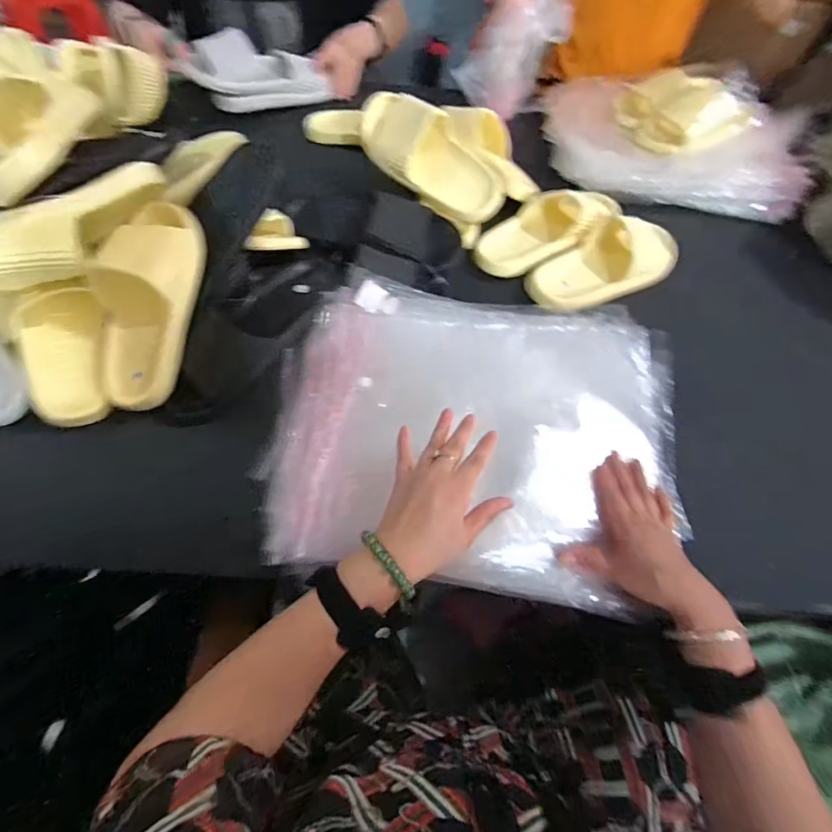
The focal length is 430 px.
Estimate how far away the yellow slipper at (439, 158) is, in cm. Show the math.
Edges: (363, 104), (501, 207)
Actual size across the view ≈ 26.1 cm
Size in the image = √((501 - 363)² + (207 - 104)²) = 172 px
Distance = focal length · actual size / size in the image = 430 · 26.1 / 172 = 65.2 cm
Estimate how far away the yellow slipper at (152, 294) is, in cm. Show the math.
Edges: (164, 201), (113, 408)
Actual size across the view ≈ 24.7 cm
Size in the image = √((164 - 113)² + (408 - 201)²) = 213 px
Distance = focal length · actual size / size in the image = 430 · 24.7 / 213 = 49.9 cm
